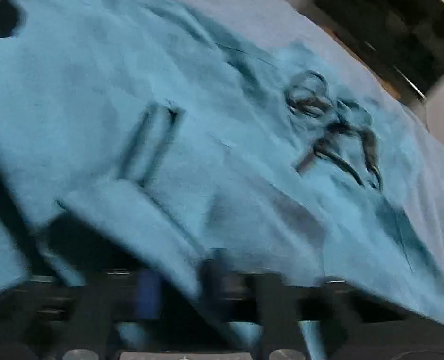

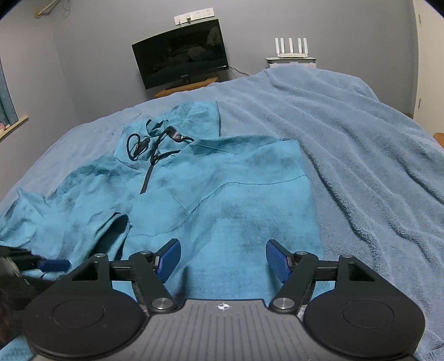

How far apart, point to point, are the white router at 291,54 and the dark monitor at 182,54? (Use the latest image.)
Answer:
91.7 cm
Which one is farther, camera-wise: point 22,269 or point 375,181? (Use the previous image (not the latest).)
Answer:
point 375,181
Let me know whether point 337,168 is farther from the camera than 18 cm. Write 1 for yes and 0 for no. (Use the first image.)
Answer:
1
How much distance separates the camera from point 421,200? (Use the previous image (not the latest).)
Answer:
50.1 cm
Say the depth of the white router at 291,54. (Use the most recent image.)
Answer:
138.0 cm
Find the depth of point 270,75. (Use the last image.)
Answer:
77.5 cm
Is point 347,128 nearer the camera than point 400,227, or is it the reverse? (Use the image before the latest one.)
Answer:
point 400,227
